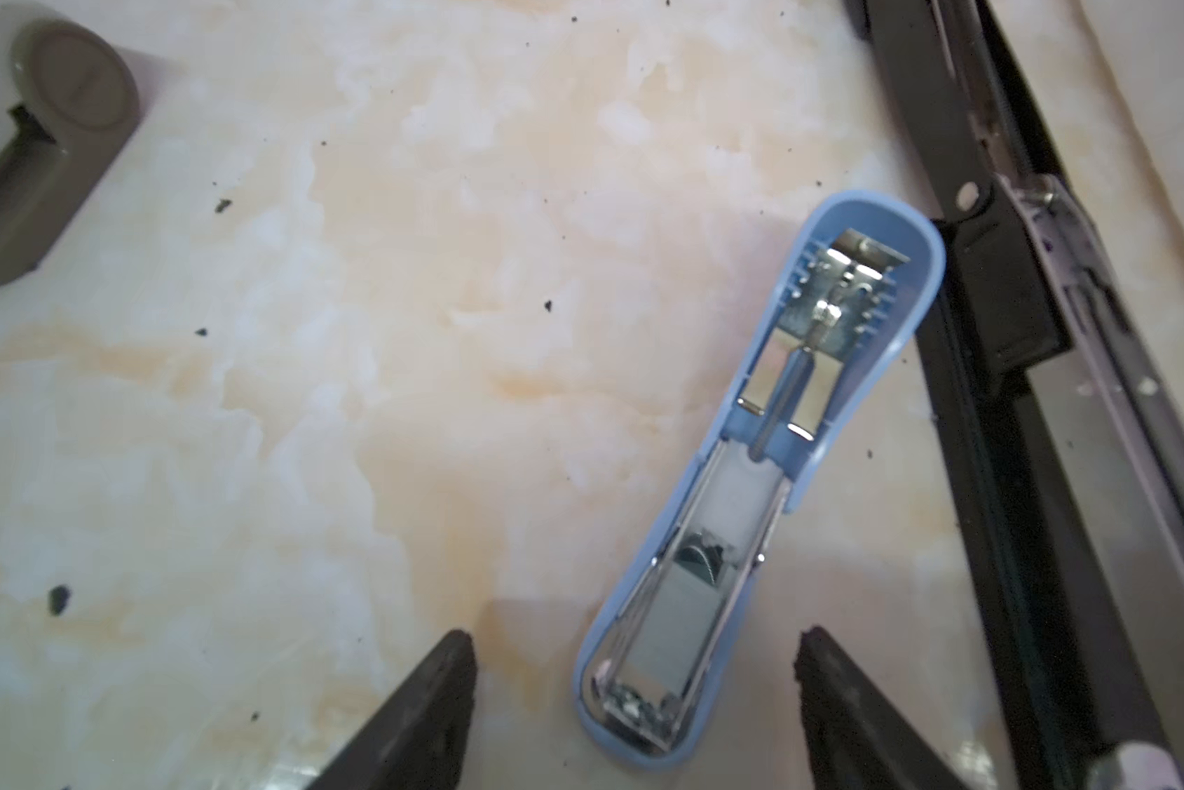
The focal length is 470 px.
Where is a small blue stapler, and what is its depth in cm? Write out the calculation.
Location: (856, 288)
Edge pixels: (608, 750), (900, 202)
Size in the image = √((900 - 608)² + (750 - 202)²) = 621 px
True size ≈ 11.5 cm
Distance = focal length · true size / size in the image = 470 · 11.5 / 621 = 8.7 cm
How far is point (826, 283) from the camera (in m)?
0.095
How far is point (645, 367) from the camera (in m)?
0.122
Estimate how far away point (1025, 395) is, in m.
0.107
